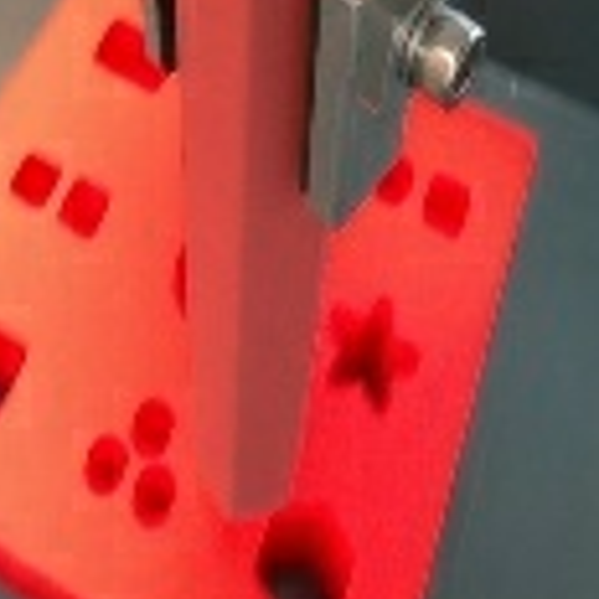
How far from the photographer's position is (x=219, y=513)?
290mm

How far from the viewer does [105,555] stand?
0.279 meters

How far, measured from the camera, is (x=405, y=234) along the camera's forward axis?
34.8cm

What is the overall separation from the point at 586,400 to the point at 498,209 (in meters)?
0.083

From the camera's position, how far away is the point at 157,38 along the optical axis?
0.145 metres

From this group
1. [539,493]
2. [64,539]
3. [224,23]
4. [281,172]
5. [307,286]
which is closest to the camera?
[224,23]

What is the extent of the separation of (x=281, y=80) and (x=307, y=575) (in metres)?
0.230

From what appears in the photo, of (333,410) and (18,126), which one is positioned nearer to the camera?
(333,410)

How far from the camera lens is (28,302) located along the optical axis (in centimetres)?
31.3

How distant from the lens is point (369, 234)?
1.134ft

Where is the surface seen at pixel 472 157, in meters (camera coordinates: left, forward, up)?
(-0.077, 0.368, 0.048)

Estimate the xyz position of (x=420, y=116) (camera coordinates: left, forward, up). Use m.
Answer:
(-0.055, 0.374, 0.063)

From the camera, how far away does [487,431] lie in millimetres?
372

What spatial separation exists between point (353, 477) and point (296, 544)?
0.113ft

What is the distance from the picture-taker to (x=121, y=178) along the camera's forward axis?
0.342m

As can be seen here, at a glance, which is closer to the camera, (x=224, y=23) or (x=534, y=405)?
(x=224, y=23)

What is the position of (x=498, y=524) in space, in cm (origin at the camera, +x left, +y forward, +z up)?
(-8.4, 35.5, -7.2)

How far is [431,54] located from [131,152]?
25.7 centimetres

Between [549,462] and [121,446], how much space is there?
0.192 m

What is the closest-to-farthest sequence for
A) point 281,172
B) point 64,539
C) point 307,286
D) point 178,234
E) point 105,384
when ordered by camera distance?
point 281,172 → point 307,286 → point 64,539 → point 105,384 → point 178,234

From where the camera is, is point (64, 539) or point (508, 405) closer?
point (64, 539)

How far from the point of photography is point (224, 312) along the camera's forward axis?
167 millimetres

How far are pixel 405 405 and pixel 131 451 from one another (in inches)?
4.13
